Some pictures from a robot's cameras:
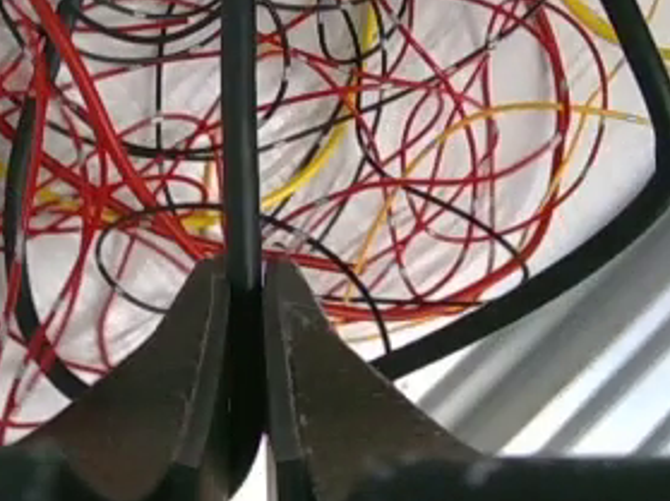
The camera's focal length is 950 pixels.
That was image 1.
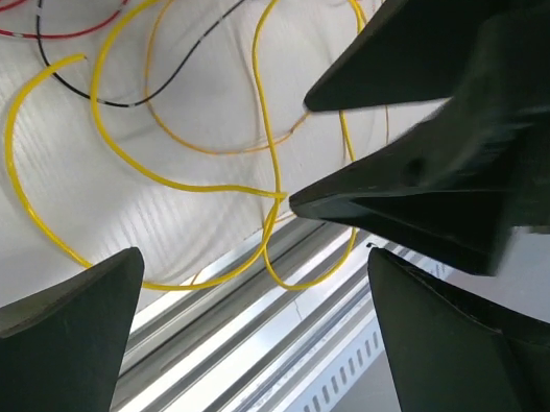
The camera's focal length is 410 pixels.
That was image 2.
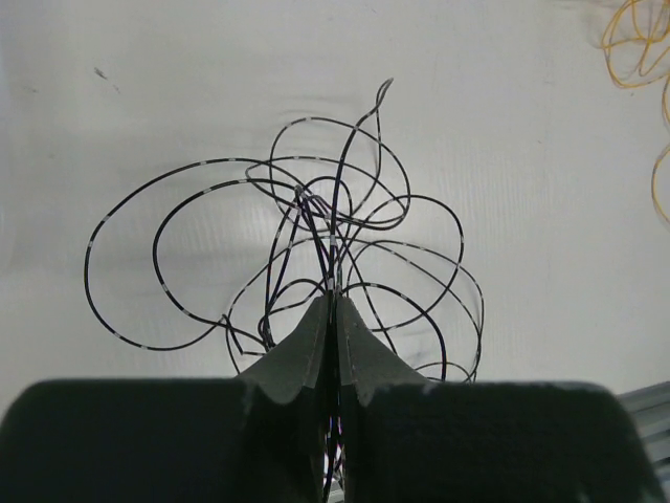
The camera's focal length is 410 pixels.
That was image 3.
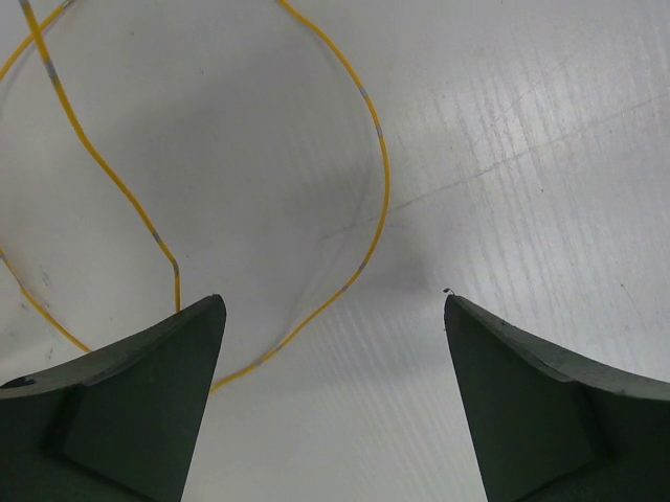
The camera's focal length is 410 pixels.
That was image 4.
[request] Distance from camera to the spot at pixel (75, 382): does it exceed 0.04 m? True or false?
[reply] true
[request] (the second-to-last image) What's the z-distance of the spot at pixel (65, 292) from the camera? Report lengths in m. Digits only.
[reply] 0.23
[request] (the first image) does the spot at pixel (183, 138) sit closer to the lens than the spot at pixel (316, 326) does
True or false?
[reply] false
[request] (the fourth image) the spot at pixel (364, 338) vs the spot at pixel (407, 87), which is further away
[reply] spot at pixel (364, 338)
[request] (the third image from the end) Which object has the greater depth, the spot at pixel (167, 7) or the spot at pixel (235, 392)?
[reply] spot at pixel (235, 392)
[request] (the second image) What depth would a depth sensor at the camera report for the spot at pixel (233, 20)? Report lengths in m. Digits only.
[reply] 0.23
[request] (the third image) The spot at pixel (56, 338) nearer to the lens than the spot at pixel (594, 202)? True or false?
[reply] true
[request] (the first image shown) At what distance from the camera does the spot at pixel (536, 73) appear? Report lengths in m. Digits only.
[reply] 0.28
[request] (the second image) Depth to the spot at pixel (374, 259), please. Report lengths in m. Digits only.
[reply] 0.14
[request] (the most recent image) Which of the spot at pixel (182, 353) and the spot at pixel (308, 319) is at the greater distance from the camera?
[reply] spot at pixel (308, 319)
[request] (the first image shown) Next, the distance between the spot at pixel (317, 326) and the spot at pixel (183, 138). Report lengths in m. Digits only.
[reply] 0.13
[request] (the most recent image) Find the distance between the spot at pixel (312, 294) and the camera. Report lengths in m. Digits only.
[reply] 0.17
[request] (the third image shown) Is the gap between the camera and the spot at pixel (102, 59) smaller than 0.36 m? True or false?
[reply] true
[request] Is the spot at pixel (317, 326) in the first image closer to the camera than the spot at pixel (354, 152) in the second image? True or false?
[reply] true
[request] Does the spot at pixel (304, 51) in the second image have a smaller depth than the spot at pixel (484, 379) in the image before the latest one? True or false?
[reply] true
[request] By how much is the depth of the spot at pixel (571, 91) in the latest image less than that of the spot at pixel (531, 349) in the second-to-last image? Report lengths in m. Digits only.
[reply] 0.19
